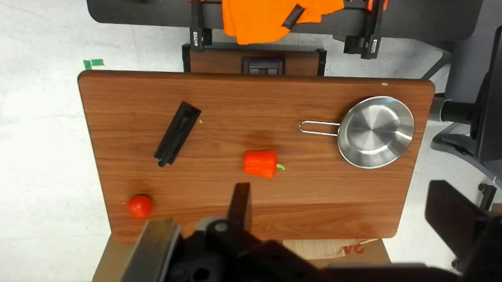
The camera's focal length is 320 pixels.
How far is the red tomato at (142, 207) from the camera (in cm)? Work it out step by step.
Real size ≈ 4.2 cm
Edges: (132, 197), (148, 214)
Size in the image = sqrt((148 - 132)^2 + (214 - 197)^2) = 23 px
Distance = focal length * real size / size in the image = 320 * 4.2 / 23 = 58.4 cm
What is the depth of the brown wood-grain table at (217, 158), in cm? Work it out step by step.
Real size ≈ 58.7 cm
Edges: (94, 155), (415, 165)
Size in the image = sqrt((415 - 94)^2 + (165 - 155)^2) = 321 px
Distance = focal length * real size / size in the image = 320 * 58.7 / 321 = 58.5 cm
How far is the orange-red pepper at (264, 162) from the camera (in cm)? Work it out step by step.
Real size ≈ 4.6 cm
Edges: (264, 150), (264, 177)
Size in the image = 177 - 150 = 27 px
Distance = focal length * real size / size in the image = 320 * 4.6 / 27 = 54.5 cm
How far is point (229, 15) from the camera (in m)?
0.466
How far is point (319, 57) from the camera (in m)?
1.179
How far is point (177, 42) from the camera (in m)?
1.183
